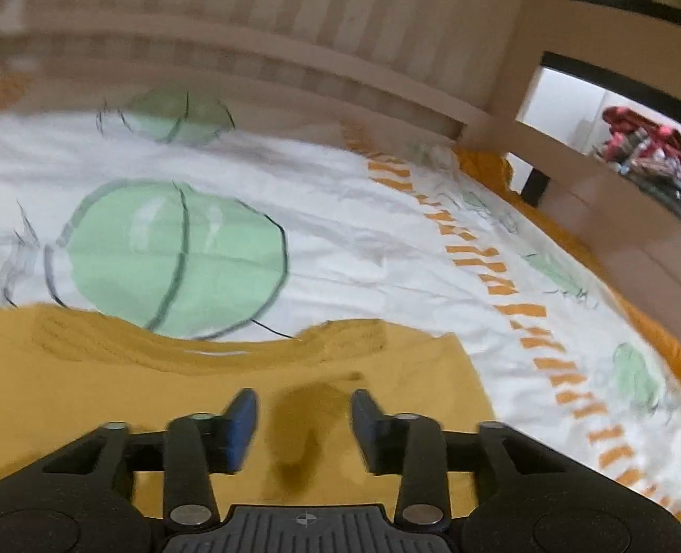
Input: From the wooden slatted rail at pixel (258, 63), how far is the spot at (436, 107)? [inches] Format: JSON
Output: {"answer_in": 21.7}
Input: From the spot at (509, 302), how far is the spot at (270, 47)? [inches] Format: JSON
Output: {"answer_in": 33.7}
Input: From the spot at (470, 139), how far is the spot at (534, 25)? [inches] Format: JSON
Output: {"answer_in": 19.1}
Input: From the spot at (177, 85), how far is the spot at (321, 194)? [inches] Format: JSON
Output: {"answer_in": 21.2}
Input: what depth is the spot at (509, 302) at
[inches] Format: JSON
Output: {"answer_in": 19.0}
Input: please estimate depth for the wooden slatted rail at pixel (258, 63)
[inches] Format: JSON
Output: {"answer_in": 37.0}
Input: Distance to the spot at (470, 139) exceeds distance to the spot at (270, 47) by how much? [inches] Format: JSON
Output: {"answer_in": 12.0}
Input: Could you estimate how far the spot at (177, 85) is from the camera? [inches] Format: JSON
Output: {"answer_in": 30.8}
